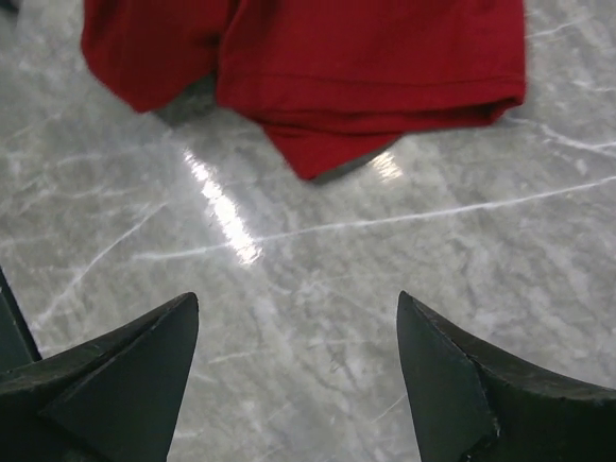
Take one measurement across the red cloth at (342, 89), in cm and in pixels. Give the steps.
True span ≈ 25.6 cm
Opposite edges: (112, 89), (525, 89)
Apparent span = 525 - 112 = 413 px
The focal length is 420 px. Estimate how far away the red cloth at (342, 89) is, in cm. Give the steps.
Distance from the camera = focal length × true span / apparent span = 420 × 25.6 / 413 = 26.0 cm
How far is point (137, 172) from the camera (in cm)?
30.2
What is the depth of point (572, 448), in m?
0.05
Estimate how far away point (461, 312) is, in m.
0.26
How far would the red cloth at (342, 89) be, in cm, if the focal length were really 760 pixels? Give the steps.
Distance from the camera = focal length × true span / apparent span = 760 × 25.6 / 413 = 47.1 cm
